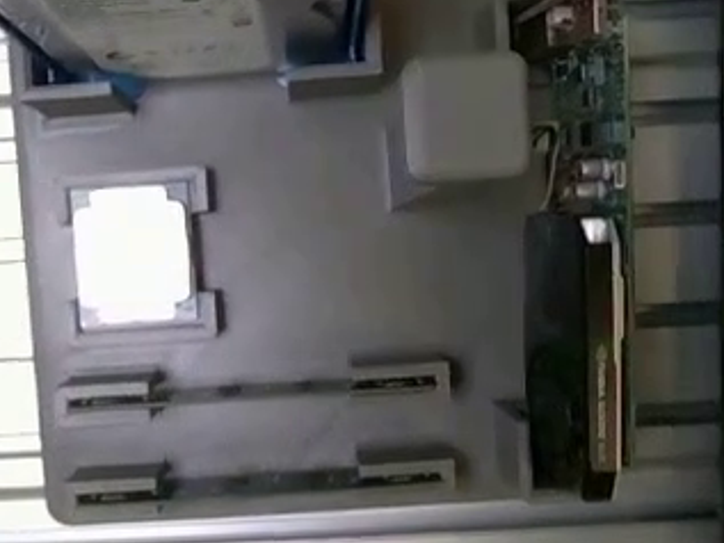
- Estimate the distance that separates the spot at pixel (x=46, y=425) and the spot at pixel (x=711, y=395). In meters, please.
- about 0.264 meters
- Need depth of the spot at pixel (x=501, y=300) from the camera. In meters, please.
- about 0.351 meters
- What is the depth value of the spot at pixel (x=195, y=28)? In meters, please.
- about 0.275 meters
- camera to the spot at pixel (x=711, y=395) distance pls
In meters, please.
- about 0.367 meters
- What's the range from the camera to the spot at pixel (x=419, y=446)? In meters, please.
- about 0.350 meters
